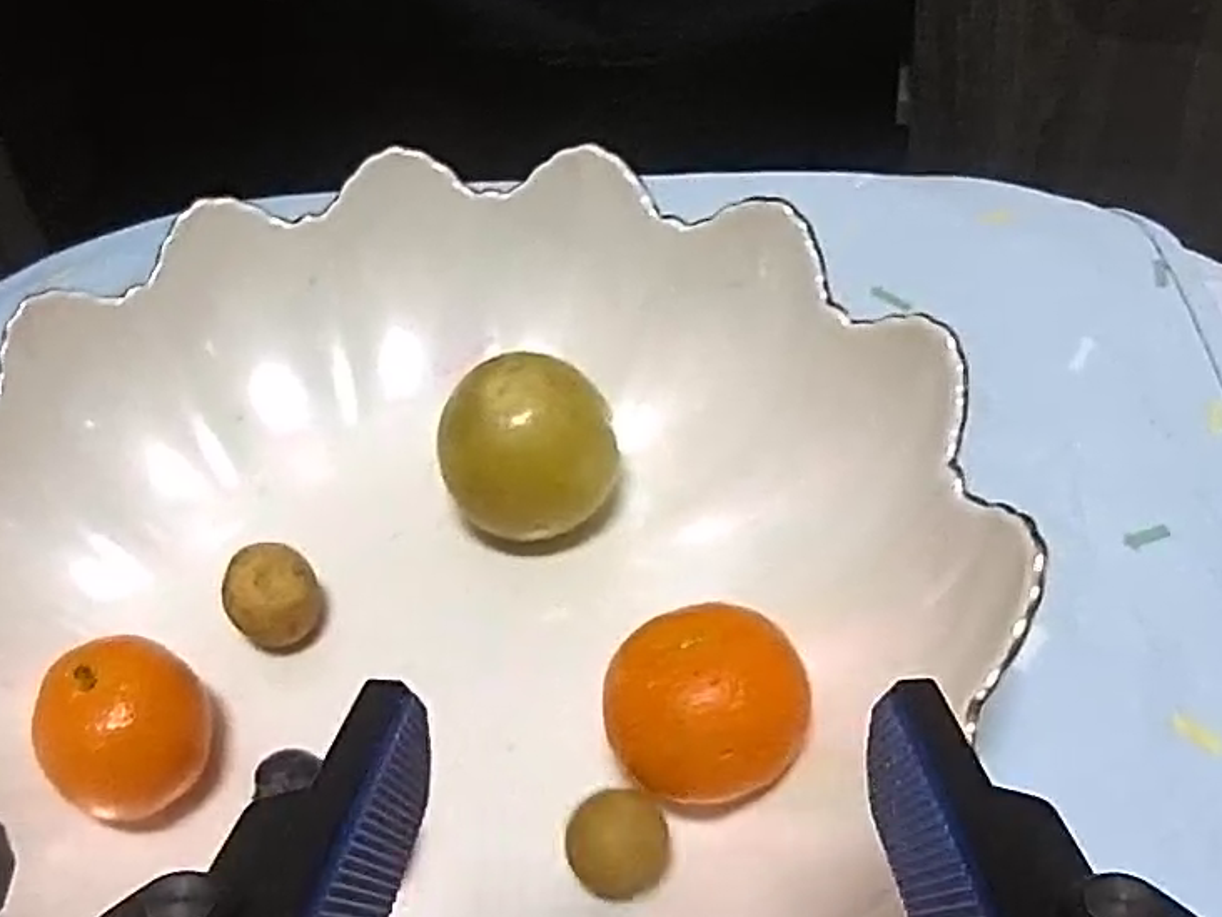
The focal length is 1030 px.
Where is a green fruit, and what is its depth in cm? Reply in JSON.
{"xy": [530, 448], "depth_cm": 24.9}
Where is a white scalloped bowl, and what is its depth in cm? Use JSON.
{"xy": [134, 411], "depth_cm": 27.9}
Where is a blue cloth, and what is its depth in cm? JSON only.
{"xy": [1186, 612], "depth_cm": 24.1}
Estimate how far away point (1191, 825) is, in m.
0.201
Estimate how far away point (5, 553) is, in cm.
24.5
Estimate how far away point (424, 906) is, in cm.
20.2
